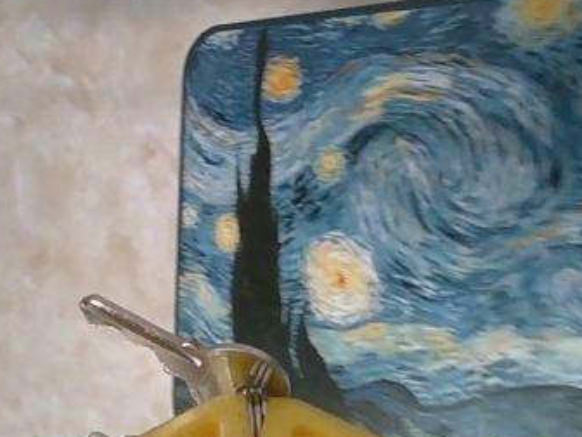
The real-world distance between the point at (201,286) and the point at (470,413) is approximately 9 cm.
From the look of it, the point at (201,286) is 21 cm from the camera.
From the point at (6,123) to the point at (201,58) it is 26 cm.
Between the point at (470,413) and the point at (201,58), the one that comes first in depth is the point at (470,413).
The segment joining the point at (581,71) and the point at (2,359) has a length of 39 cm.
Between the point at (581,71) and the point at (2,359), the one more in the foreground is the point at (581,71).
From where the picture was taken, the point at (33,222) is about 40 cm away.
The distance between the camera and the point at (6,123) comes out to 42 cm.
